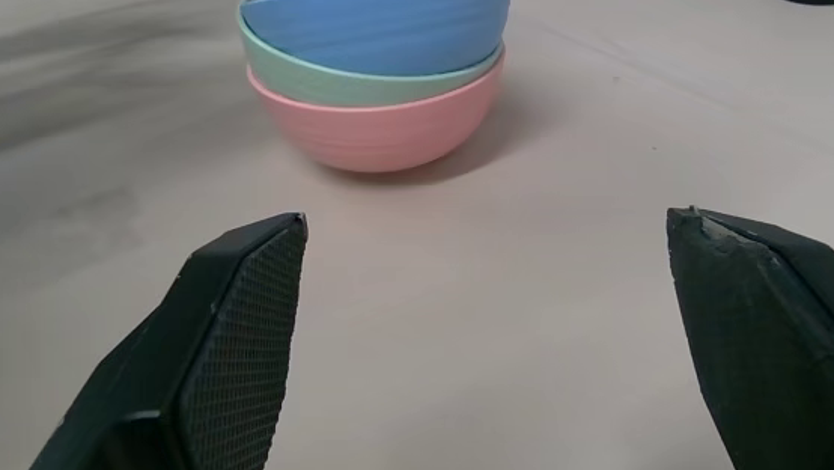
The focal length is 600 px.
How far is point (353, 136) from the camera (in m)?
0.273
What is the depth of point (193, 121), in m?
0.359
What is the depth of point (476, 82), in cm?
27.9
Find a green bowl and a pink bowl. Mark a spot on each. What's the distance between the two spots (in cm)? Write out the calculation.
Green bowl: at (304, 82), depth ≈ 26.5 cm
Pink bowl: at (375, 139), depth ≈ 27.4 cm
Offset across the image ≈ 4.0 cm
Depth offset = 27.4 - 26.5 = 0.9 cm
Total distance = √(offset across the image² + depth offset²) = √(4.0² + 0.9²) = 4.1 cm
